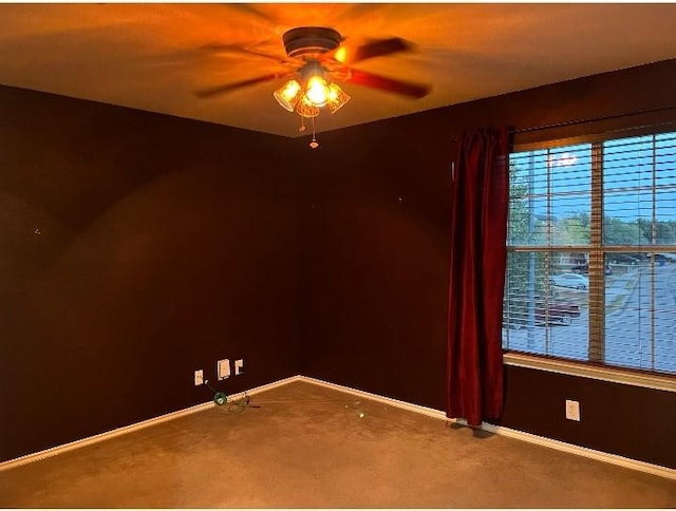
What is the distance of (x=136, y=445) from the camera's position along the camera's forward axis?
344 cm

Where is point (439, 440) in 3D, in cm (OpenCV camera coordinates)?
(66, 119, 346)

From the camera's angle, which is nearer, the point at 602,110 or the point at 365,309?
the point at 602,110

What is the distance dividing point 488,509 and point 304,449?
47.2 inches

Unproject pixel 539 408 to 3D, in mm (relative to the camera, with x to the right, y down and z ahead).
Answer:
(1277, 968, 3402)

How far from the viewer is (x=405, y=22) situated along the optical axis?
2207 millimetres

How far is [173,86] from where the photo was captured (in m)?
3.12

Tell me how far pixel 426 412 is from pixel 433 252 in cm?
117

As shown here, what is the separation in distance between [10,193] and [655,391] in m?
3.84

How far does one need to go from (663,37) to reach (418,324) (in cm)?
234

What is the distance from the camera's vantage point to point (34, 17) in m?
2.10

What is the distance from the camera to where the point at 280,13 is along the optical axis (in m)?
2.11

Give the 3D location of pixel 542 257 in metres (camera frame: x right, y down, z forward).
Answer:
(1.29, 0.01, 3.39)

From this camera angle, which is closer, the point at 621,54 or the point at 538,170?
the point at 621,54

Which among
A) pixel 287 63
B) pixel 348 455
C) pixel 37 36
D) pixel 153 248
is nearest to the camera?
pixel 37 36

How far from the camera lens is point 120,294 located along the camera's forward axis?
3668 millimetres

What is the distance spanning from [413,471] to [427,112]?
2.42 m

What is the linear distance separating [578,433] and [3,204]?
3.67m

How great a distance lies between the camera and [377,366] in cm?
429

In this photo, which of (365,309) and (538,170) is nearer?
(538,170)

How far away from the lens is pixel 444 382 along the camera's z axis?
3.85 m

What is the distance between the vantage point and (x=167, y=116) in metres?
3.87

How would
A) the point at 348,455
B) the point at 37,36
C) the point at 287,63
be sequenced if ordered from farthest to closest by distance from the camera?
the point at 348,455, the point at 287,63, the point at 37,36
